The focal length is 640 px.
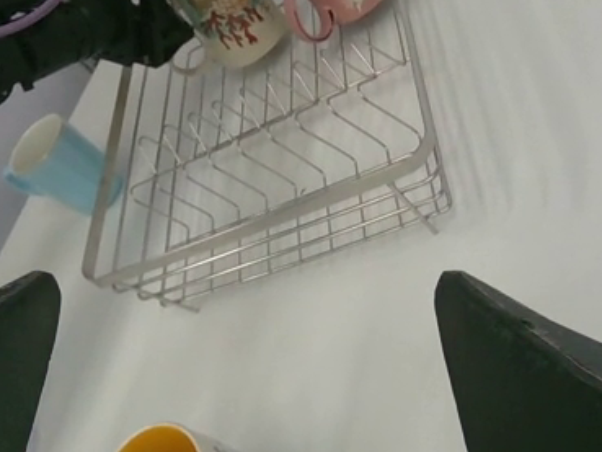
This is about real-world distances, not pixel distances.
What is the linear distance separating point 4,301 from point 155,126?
0.693m

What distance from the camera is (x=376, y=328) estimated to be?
486 mm

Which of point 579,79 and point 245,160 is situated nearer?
point 579,79

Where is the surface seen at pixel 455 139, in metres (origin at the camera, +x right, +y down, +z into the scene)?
(0.128, -0.072, 0.536)

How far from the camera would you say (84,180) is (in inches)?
28.17

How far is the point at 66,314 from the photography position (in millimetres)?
697

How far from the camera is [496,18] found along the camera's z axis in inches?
22.85

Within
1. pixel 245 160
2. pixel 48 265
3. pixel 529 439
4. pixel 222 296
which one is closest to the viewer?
pixel 529 439

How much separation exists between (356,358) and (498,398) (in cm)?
37.4

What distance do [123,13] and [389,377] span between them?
393 millimetres

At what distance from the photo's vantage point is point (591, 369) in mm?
92

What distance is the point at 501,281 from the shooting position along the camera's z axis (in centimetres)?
45.4

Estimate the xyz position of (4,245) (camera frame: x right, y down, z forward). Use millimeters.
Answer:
(-405, 27, 848)

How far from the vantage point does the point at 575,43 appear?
52.2cm

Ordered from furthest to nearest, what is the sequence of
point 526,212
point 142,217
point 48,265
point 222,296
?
point 48,265 → point 142,217 → point 222,296 → point 526,212

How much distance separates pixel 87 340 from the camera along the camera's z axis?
2.151ft

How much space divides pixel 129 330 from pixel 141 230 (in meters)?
0.120

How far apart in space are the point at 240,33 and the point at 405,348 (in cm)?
38.5

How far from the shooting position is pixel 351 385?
474mm

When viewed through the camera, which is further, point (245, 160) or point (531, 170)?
point (245, 160)

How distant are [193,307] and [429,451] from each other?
263 mm

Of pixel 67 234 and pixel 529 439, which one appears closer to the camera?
pixel 529 439

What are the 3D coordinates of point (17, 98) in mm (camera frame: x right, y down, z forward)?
(-431, -193, 933)
